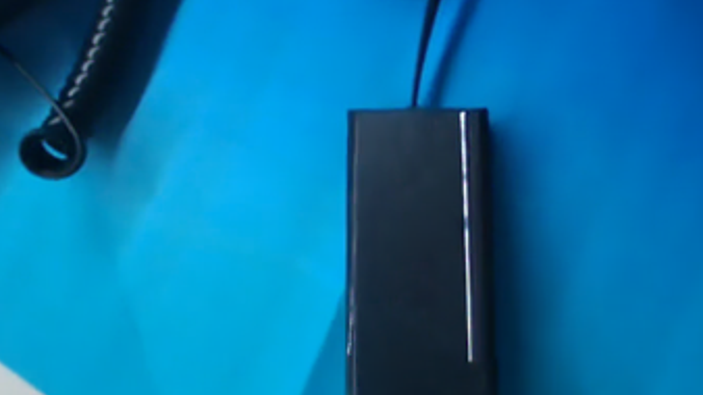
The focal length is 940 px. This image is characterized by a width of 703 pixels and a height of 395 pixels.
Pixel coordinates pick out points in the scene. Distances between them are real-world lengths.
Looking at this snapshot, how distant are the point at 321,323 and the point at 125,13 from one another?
0.383 feet

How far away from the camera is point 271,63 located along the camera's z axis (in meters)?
0.313

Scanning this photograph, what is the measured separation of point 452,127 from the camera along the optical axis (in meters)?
0.288

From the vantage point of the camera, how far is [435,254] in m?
0.282

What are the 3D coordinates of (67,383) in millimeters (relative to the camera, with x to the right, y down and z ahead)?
(-90, 59, 312)

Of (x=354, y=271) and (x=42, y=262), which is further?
(x=42, y=262)

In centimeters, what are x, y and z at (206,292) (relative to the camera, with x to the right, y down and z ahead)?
(-4.6, 3.1, 31.0)

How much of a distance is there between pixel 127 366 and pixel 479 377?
0.376 feet

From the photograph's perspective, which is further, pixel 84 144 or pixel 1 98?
pixel 1 98

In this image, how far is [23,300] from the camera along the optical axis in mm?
314

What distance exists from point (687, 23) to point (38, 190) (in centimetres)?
22.0

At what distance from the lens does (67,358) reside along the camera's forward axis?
1.024 feet

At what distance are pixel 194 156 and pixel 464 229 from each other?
0.094m

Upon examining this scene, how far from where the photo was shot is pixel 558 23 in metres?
0.307

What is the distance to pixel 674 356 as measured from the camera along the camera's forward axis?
29.8 centimetres

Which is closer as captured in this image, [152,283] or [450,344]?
[450,344]

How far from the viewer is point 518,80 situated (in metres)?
0.307

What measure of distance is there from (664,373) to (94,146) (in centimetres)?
19.9

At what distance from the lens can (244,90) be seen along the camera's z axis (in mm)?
313

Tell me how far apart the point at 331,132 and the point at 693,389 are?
0.475 feet

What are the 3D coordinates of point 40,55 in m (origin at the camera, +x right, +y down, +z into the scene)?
(-0.100, -0.046, 0.317)
